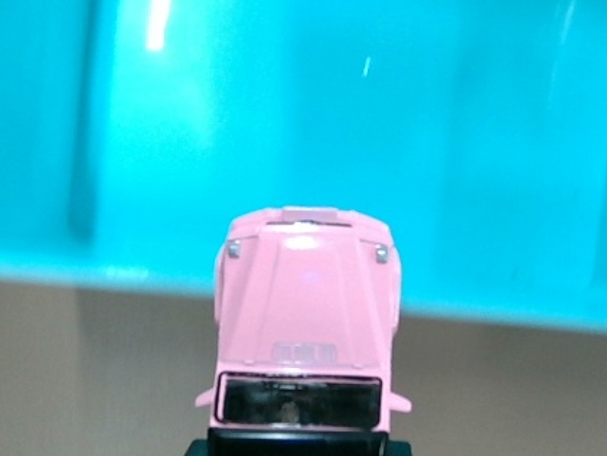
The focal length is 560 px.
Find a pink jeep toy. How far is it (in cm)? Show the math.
Pixel: (309, 276)
Edge pixels: (302, 427), (307, 208)
Size in the image = √((307 − 302)² + (427 − 208)²) = 219 px
True size ≈ 6.0 cm
Depth = focal length × true size / size in the image = 560 × 6.0 / 219 = 15.3 cm
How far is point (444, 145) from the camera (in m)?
0.314
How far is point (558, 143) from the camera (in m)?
0.324
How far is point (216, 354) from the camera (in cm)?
29.5
